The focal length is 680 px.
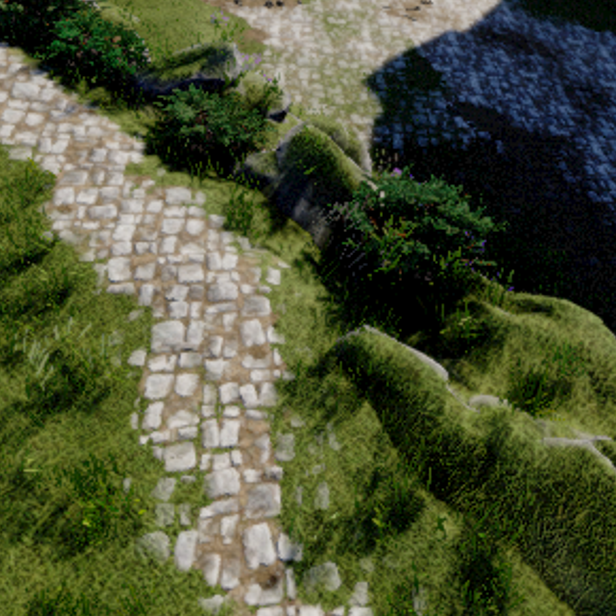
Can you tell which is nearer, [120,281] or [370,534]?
[370,534]

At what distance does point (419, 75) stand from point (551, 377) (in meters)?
11.9

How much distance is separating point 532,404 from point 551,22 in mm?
18447

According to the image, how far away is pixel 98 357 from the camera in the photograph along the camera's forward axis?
914cm

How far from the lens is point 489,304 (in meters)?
10.1

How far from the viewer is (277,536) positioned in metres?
7.78

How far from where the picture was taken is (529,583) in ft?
24.6

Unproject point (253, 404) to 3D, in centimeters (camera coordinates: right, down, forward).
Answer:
(-60, 111, 879)

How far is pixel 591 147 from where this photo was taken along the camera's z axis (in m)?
17.1

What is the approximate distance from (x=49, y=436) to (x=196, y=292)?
2542 mm

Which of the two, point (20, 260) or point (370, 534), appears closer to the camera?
point (370, 534)

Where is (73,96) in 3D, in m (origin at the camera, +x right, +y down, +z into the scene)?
(-4.29, -3.98, 12.79)

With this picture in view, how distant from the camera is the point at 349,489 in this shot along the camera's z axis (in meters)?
8.12

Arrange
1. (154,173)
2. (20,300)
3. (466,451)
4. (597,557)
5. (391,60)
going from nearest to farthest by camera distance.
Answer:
(597,557) < (466,451) < (20,300) < (154,173) < (391,60)

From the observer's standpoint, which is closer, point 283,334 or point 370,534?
point 370,534

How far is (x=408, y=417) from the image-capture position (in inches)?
337

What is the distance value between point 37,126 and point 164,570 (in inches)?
314

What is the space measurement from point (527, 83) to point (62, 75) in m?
12.6

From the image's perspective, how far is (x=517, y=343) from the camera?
9517mm

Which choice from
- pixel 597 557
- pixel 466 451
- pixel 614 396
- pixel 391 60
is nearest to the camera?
pixel 597 557

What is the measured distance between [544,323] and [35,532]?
6652 millimetres

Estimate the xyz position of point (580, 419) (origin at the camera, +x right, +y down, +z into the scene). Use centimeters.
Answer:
(351, 139, 864)

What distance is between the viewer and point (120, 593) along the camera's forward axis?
7.38 metres
